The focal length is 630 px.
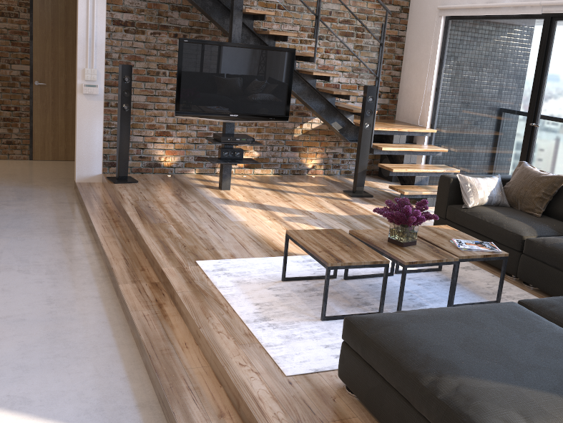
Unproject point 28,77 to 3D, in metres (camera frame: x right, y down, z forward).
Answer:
(-3.20, -1.69, 8.04)

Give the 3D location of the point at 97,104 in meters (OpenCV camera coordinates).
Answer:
(-1.96, -1.14, 6.76)

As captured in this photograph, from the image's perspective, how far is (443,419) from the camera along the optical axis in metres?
2.21

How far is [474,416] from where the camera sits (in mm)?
2136

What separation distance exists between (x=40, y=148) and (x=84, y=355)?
552 cm

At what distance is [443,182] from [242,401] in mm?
3191

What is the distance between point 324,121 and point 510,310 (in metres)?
4.56

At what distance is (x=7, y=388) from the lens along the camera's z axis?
308cm

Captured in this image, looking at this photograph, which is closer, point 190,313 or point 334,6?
point 190,313

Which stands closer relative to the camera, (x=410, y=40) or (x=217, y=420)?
(x=217, y=420)

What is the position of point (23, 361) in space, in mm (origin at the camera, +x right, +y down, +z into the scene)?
(-1340, 779, 3331)

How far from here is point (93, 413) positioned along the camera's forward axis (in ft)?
9.63

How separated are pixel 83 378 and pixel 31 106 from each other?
582cm

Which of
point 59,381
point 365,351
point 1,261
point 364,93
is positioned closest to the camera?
point 365,351

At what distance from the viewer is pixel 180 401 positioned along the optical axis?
114 inches

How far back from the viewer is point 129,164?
706cm

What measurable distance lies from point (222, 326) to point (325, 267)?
0.66 metres

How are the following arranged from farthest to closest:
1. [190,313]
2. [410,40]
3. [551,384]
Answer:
1. [410,40]
2. [190,313]
3. [551,384]

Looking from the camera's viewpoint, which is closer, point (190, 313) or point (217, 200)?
point (190, 313)

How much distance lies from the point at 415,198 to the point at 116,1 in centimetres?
383

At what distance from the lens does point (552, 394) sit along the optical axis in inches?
90.0

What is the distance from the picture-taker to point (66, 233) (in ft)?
17.9

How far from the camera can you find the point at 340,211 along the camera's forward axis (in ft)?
20.5
